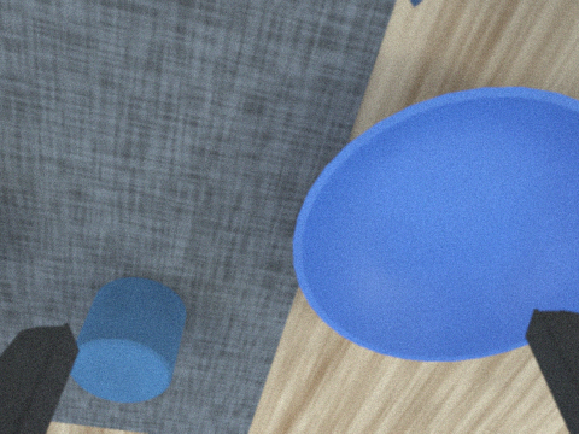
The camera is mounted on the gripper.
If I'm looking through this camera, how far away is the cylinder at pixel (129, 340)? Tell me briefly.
0.201 m from the camera.

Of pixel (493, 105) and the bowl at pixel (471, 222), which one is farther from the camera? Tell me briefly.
Probably the bowl at pixel (471, 222).

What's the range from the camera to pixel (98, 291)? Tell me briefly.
Close to 0.232 m.

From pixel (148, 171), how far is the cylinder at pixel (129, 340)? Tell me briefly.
Best guess: 0.063 m.

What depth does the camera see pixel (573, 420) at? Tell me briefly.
Around 0.088 m.

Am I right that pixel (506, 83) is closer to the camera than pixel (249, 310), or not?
yep

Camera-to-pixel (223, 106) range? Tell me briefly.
Maybe 0.181 m.

